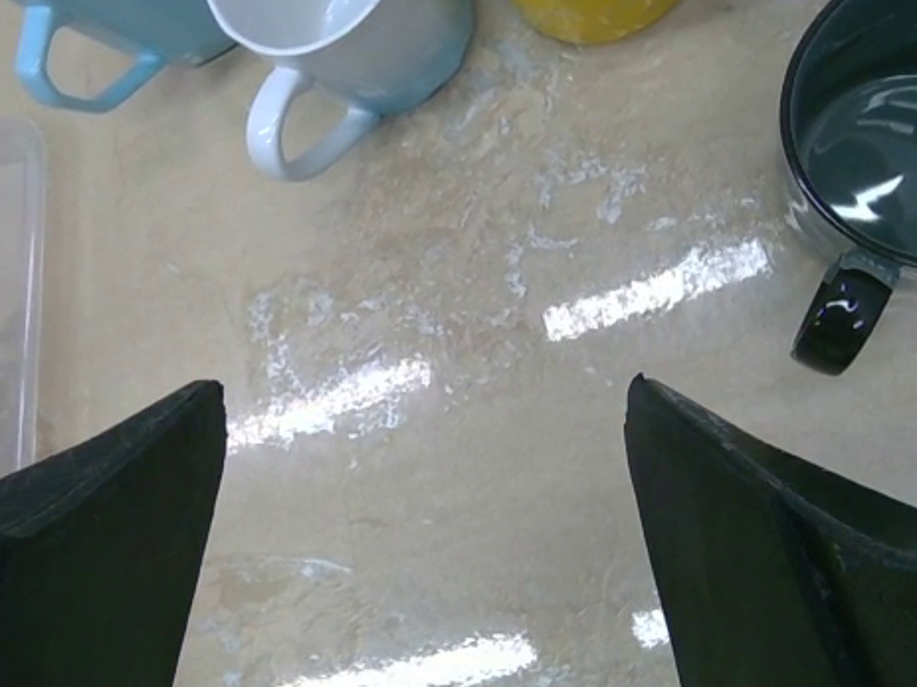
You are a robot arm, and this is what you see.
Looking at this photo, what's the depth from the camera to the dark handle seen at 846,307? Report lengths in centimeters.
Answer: 21.6 centimeters
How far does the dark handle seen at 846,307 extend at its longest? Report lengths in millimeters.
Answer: 31 millimeters
